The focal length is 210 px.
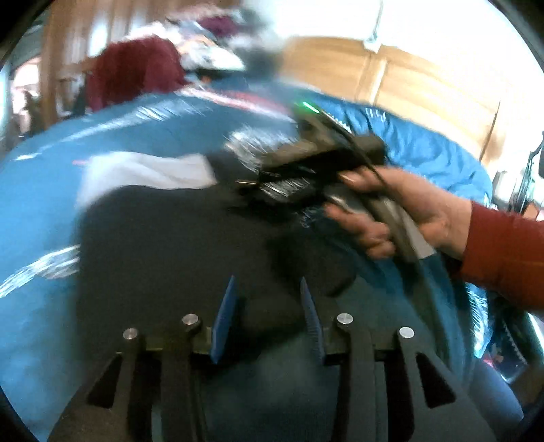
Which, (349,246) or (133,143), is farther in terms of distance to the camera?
(133,143)

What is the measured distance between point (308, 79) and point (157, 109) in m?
0.93

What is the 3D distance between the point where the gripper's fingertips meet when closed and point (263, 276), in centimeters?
5.4

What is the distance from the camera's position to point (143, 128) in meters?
0.44

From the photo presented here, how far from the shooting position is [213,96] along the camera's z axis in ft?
2.59

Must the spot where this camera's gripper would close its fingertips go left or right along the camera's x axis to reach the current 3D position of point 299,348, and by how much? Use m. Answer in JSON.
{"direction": "right", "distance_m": 0.023}

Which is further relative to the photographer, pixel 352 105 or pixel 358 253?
pixel 352 105

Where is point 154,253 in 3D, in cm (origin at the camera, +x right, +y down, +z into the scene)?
(-10.3, 2.2, 16.5)

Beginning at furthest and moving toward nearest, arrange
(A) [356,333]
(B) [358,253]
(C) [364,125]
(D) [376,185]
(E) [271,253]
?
1. (C) [364,125]
2. (B) [358,253]
3. (E) [271,253]
4. (D) [376,185]
5. (A) [356,333]

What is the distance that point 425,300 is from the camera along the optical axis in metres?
0.20

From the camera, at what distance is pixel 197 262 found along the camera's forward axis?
17.3cm

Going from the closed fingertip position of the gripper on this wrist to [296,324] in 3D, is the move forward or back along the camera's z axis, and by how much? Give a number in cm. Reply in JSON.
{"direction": "forward", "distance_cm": 2.8}

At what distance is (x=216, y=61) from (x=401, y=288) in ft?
5.02

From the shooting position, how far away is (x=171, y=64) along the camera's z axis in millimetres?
909

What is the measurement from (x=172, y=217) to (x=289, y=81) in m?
1.30

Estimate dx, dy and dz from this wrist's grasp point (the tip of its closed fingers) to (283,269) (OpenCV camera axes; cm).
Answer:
(1.1, 0.4, 6.5)

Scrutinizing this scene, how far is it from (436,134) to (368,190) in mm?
595

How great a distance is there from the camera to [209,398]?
0.353 ft

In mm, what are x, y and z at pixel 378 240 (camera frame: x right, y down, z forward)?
(97, 11, 171)

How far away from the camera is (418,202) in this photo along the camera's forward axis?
166 millimetres

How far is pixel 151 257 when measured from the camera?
0.529 feet

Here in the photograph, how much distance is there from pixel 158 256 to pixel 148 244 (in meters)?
0.02

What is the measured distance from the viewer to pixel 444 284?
21.6 centimetres

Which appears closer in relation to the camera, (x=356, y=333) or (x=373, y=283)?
(x=356, y=333)

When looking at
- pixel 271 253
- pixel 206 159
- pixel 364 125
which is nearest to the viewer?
pixel 271 253

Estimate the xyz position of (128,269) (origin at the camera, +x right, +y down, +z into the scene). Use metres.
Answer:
(-0.121, 0.035, 0.146)

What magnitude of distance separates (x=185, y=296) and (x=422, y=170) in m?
0.61
